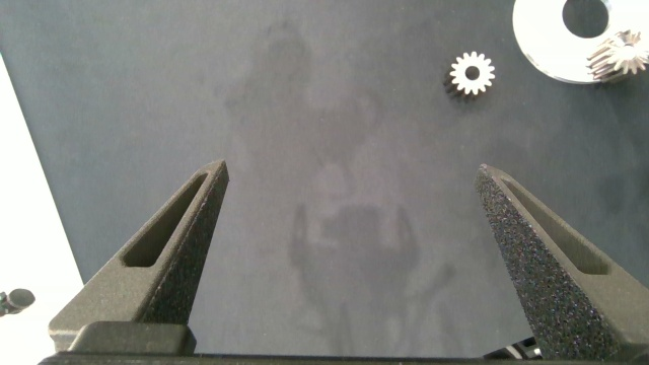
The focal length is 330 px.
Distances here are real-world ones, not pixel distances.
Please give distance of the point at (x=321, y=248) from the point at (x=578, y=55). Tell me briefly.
Straight line: 33.1 cm.
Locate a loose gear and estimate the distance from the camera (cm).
(x=474, y=74), 32.9 cm
